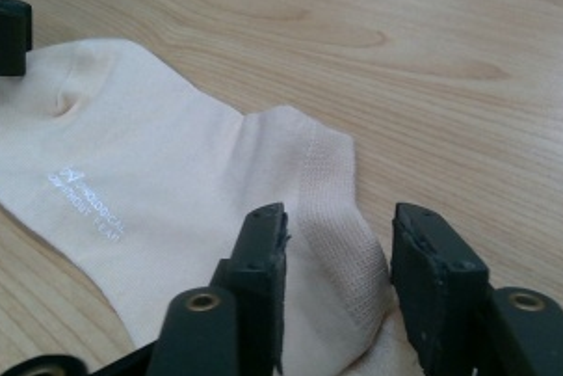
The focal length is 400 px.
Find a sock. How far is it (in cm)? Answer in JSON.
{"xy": [129, 166], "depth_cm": 14.3}
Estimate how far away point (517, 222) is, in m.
0.12
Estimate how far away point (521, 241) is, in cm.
11.7
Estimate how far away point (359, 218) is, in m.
0.10
